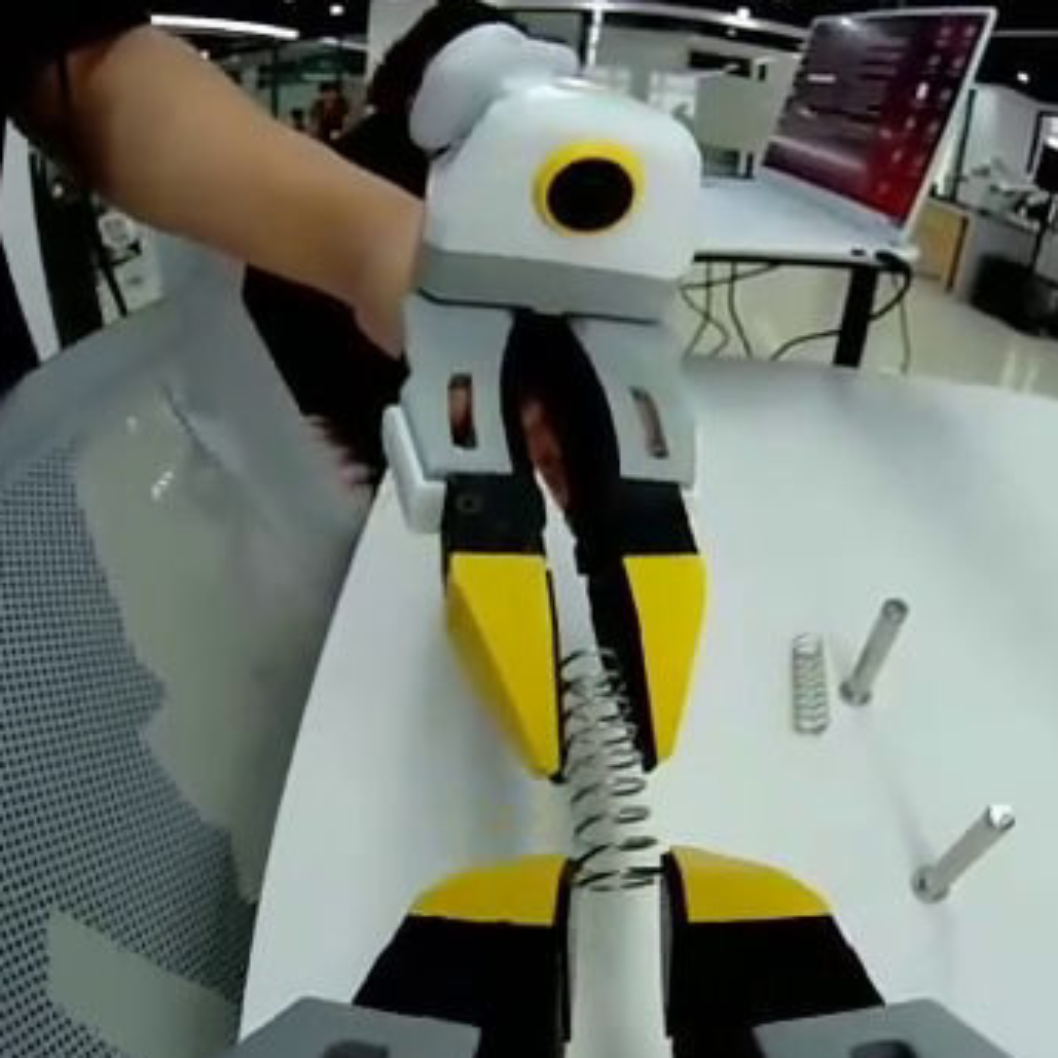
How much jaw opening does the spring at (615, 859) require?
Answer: 1.5 cm
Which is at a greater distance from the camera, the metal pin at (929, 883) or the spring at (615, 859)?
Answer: The metal pin
